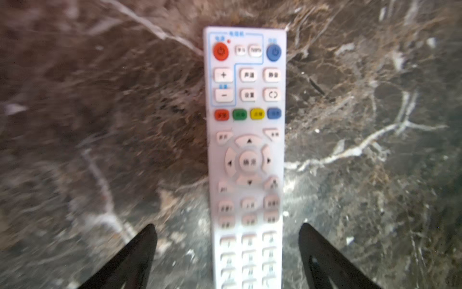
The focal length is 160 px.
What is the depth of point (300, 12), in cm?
10.9
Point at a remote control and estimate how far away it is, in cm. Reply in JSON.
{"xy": [244, 53], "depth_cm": 9.4}
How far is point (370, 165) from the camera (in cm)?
13.6
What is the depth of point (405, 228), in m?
0.153
